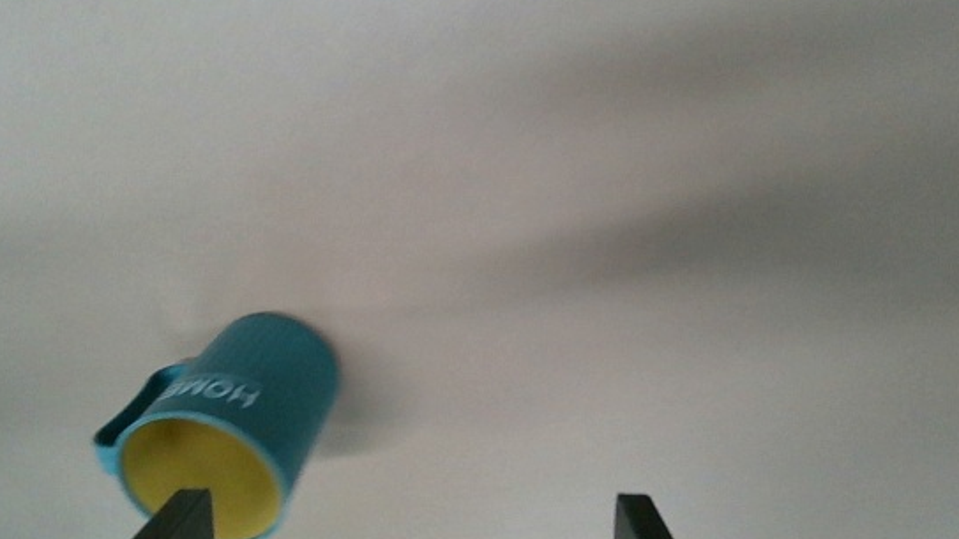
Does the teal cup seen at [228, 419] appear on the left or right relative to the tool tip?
left
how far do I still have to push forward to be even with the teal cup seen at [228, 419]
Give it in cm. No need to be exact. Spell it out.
twelve centimetres
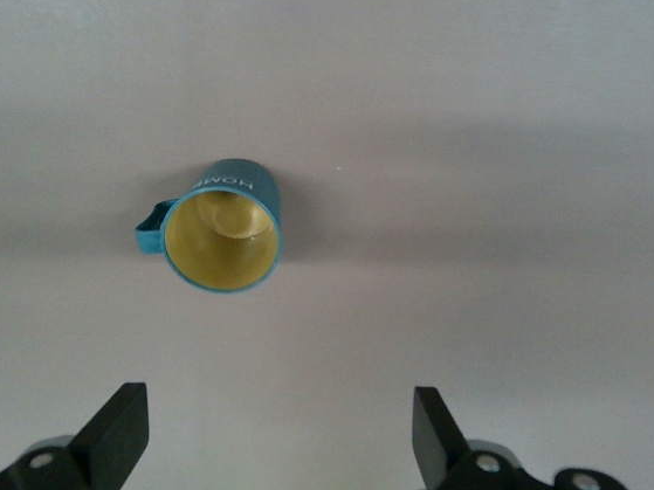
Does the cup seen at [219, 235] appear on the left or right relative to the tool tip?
left
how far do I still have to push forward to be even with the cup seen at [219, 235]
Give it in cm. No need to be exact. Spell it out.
twenty-five centimetres
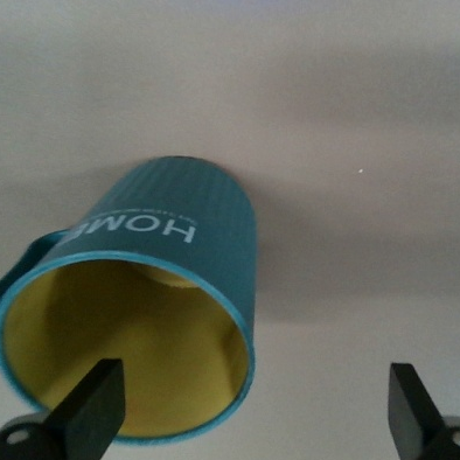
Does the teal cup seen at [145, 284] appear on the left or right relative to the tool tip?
left
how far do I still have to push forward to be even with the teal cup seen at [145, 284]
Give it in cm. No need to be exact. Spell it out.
eight centimetres
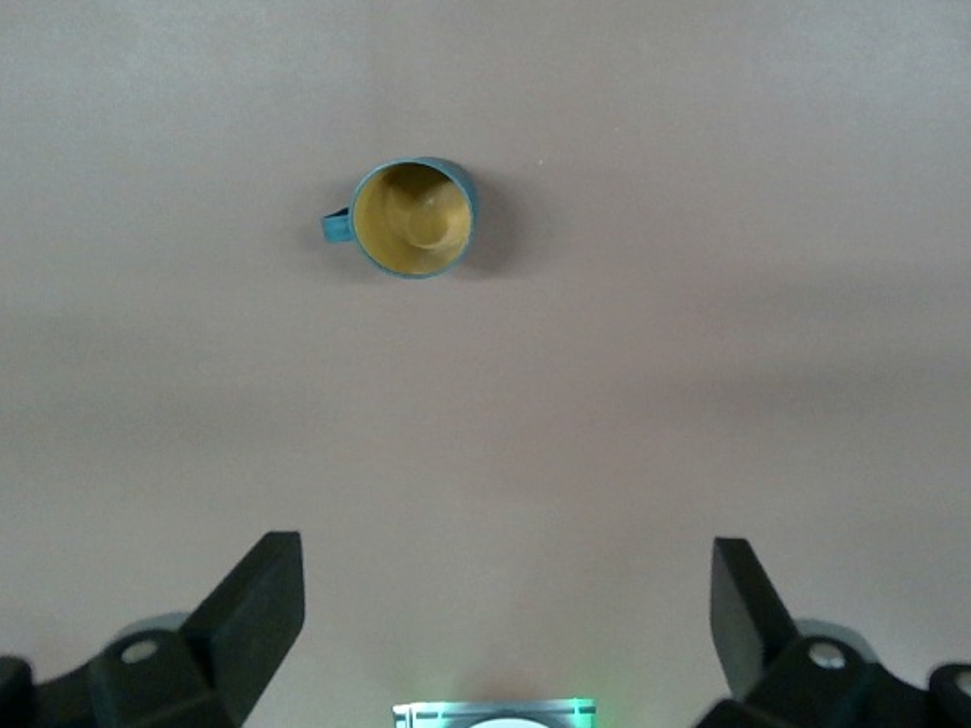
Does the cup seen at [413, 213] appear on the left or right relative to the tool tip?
left
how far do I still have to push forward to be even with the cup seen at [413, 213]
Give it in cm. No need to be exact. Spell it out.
forty-one centimetres
